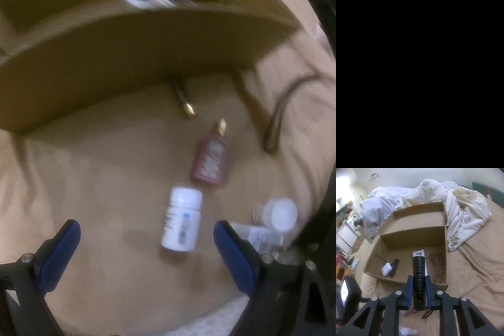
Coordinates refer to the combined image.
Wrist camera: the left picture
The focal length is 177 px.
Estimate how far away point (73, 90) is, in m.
0.11
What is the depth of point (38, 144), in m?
0.14
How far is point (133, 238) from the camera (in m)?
0.14
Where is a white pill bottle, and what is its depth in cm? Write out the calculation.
Location: (182, 219)
Edges: (165, 216), (200, 222)
Apparent span = sqrt((200 - 165)^2 + (222 - 216)^2) = 36 px
Physical span ≈ 2.7 cm
Distance from the camera = focal length * physical span / apparent span = 177 * 2.7 / 36 = 13.3 cm
